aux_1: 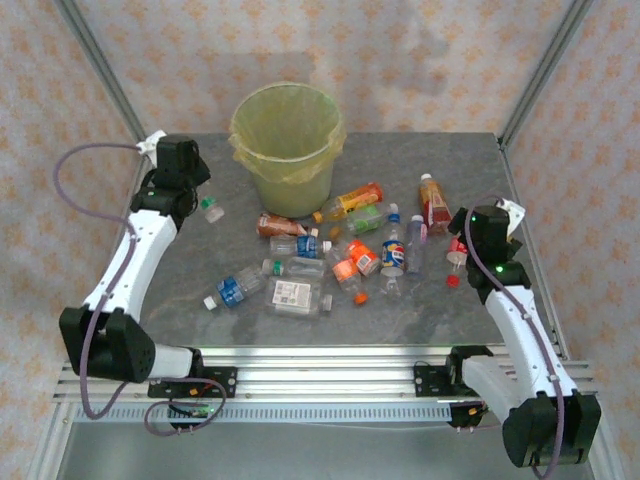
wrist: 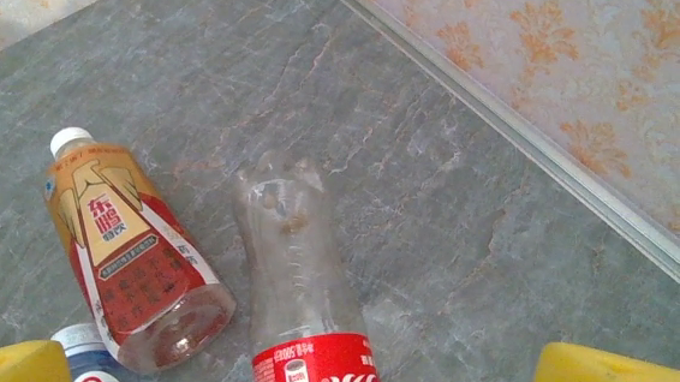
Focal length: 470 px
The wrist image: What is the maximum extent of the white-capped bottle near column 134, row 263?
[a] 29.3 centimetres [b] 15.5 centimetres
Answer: [b]
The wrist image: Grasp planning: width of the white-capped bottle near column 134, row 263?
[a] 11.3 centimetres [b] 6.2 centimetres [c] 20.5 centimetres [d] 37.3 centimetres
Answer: [b]
